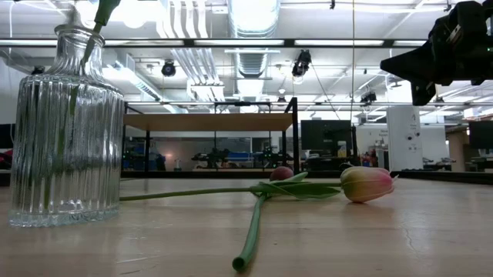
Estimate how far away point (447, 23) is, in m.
0.40
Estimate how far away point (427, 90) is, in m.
0.46
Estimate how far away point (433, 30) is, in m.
0.43
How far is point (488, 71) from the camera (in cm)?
36.5
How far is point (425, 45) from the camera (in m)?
0.39
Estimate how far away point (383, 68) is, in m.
0.42
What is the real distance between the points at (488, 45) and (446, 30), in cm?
6.2
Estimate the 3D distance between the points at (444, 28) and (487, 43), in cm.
6.3
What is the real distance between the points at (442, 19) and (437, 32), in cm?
2.7
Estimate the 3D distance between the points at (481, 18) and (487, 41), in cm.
8.6
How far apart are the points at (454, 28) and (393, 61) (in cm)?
9.7
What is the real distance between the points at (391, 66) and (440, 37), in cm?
10.3
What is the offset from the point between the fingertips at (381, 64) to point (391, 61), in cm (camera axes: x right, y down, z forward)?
1.0, 0.0, -1.1
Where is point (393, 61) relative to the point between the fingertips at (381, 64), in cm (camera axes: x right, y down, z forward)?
1.2, 0.0, -1.3
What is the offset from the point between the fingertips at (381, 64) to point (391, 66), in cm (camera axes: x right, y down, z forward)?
0.9, 0.8, -1.4
